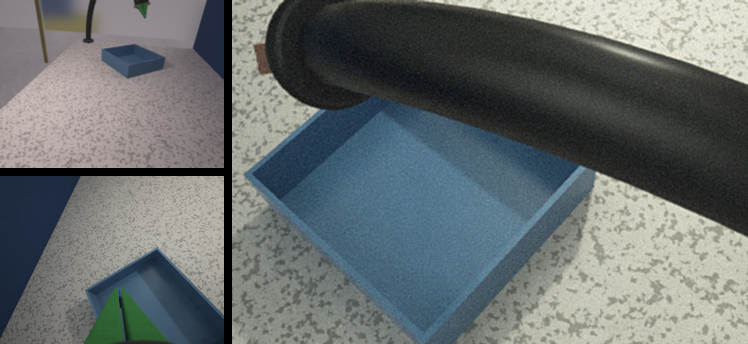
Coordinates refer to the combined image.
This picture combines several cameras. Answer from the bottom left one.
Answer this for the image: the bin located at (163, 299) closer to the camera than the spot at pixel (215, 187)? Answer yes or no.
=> Yes
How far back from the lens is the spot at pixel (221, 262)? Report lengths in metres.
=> 0.377 m
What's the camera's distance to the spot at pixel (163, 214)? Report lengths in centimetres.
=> 51.9 cm
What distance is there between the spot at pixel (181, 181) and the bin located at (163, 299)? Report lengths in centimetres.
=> 61.7 cm
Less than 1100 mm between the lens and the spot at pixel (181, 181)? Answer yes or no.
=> Yes
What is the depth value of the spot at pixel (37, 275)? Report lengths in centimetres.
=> 51.1 cm
